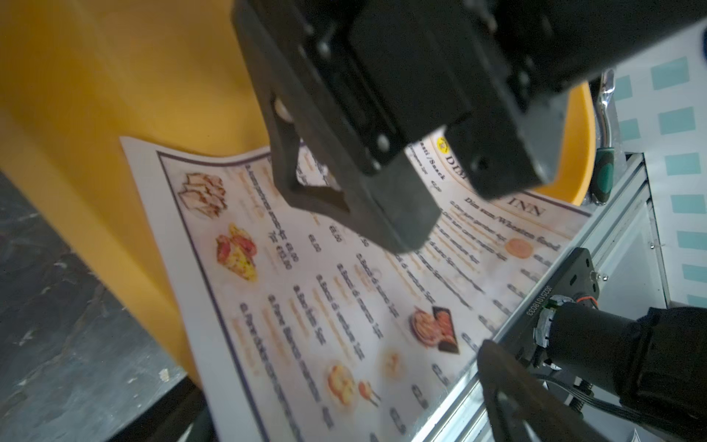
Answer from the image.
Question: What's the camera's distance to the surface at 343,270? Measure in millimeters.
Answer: I'd say 108 mm.

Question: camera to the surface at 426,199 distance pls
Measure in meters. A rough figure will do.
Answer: Depth: 0.06 m.

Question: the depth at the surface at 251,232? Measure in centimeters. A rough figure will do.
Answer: I'd say 11 cm.

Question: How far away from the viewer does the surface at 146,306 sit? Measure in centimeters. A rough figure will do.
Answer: Close to 6 cm.

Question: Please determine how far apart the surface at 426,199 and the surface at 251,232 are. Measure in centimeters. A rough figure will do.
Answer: Best guess: 8 cm.

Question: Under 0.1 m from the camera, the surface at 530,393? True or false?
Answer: true

